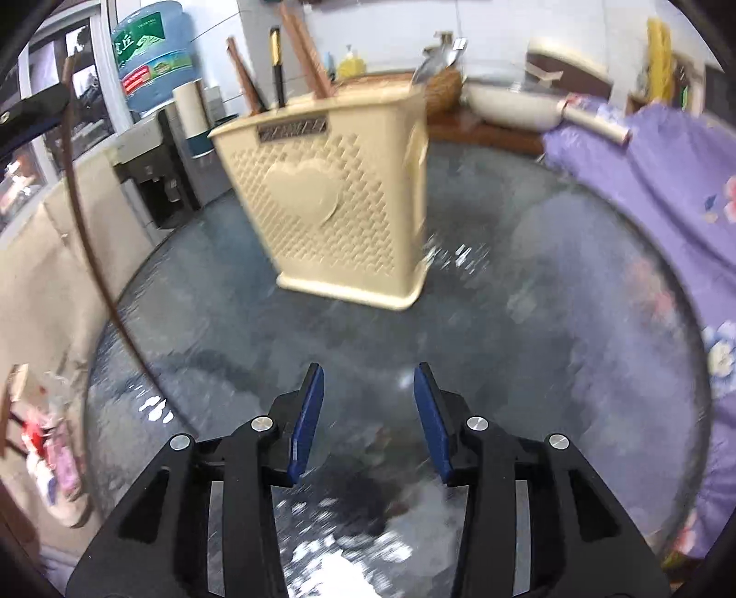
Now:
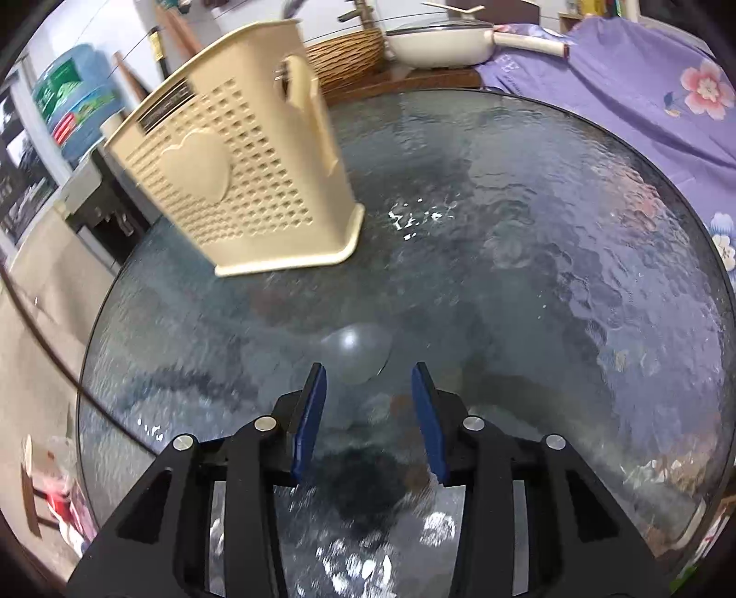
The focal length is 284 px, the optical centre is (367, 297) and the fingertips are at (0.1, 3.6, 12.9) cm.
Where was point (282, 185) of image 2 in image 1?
[380, 233]
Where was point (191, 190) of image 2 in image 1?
[289, 208]
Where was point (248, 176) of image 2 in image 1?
[352, 216]
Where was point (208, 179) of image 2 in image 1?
[311, 207]
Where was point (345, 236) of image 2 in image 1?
[411, 286]
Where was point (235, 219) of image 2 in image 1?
[322, 247]
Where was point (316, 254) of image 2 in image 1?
[381, 294]
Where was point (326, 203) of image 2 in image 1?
[407, 256]
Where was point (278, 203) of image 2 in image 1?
[369, 246]
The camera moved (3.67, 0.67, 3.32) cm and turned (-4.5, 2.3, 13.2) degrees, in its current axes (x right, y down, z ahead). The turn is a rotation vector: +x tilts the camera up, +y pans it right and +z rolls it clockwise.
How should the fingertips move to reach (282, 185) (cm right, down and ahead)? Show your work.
In image 1: (380, 233)
Lens distortion: too large to triangulate
Depth by eye ≈ 14.3 cm
Right of the camera ≈ -4.7 cm
Down from the camera ≈ -6.1 cm
From the fingertips = (right, down, depth) - fingertips = (-4.7, -6.1, 14.3) - (0.1, 3.6, 12.9) = (-4.8, -9.7, 1.4) cm
Between the fingers? no
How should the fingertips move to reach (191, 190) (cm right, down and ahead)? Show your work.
In image 1: (289, 208)
Lens distortion: too large to triangulate
Depth by eye ≈ 14.6 cm
Right of the camera ≈ -11.2 cm
Down from the camera ≈ -6.8 cm
From the fingertips = (right, down, depth) - fingertips = (-11.2, -6.8, 14.6) - (0.1, 3.6, 12.9) = (-11.3, -10.4, 1.7) cm
Between the fingers? no
